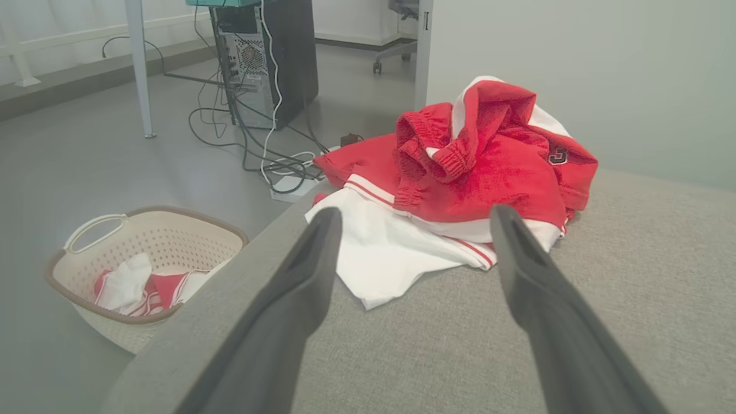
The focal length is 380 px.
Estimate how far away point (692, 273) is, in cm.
31.1
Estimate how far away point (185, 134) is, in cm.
149.4
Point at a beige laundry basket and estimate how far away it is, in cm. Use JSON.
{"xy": [186, 240], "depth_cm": 73.0}
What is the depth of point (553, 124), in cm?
39.0
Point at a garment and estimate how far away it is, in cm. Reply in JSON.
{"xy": [478, 153], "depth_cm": 32.3}
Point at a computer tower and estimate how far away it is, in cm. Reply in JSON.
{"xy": [243, 50], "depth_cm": 129.6}
